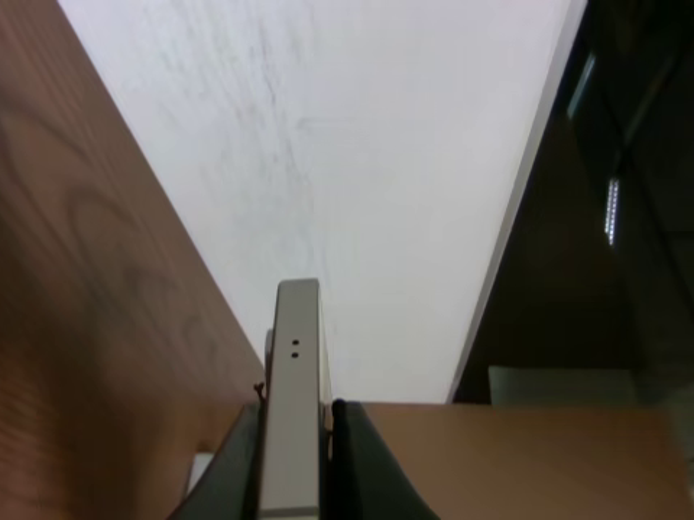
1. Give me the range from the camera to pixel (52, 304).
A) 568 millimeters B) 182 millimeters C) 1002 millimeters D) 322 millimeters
D) 322 millimeters
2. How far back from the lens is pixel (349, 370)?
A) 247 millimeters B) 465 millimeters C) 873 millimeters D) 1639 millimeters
C) 873 millimeters
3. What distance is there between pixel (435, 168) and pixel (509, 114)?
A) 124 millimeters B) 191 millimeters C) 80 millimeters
C) 80 millimeters
